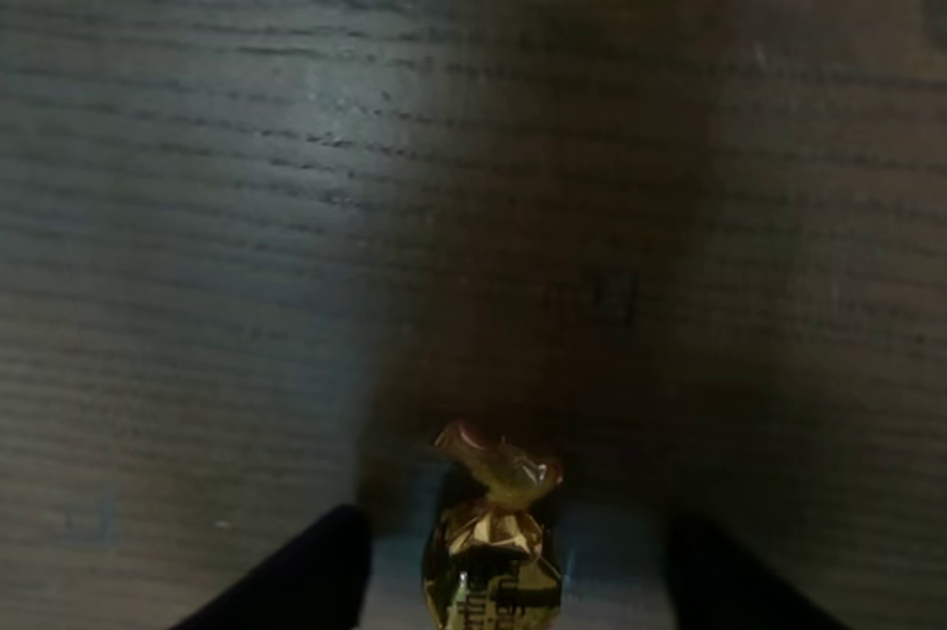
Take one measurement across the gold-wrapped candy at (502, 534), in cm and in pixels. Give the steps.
Real size ≈ 1.8 cm
Edges: (430, 534), (548, 534)
Size in the image = 548 − 430 = 118 px
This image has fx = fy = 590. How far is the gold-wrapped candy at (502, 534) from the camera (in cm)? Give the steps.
Distance = focal length × real size ÷ size in the image = 590 × 1.8 ÷ 118 = 9.0 cm
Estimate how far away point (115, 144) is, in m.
0.083
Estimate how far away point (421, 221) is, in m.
0.085
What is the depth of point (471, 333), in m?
0.090
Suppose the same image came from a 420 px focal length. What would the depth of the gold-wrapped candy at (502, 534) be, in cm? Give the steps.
Distance = focal length × real size ÷ size in the image = 420 × 1.8 ÷ 118 = 6.4 cm
